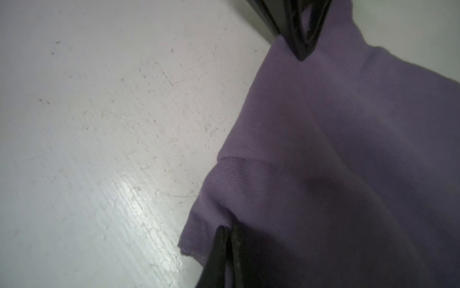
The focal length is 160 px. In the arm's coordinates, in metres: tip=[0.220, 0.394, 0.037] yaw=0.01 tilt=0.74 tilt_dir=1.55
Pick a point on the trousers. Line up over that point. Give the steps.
Trousers: at (348, 149)
Where the gripper would land: (229, 234)
Offset right in the picture ≈ 0.095 m
Offset up in the picture ≈ 0.053 m
Picture right, in the arm's axes = (cos(yaw), sin(yaw)) = (cos(0.01), sin(0.01)) = (1.000, 0.010)
Picture up, in the arm's axes = (-sin(yaw), cos(yaw)) = (-0.010, 1.000)
Move = offset right * picture right + offset up * picture up = 0.095 * (1.000, 0.010) + 0.053 * (-0.010, 1.000) = (0.094, 0.054) m
Goal = tip + move = (0.220, 0.394) + (0.094, 0.054) = (0.314, 0.448) m
Length of the move = sqrt(0.094^2 + 0.054^2) = 0.108 m
Already lined up (within 0.02 m)? 0.108 >= 0.02, so no
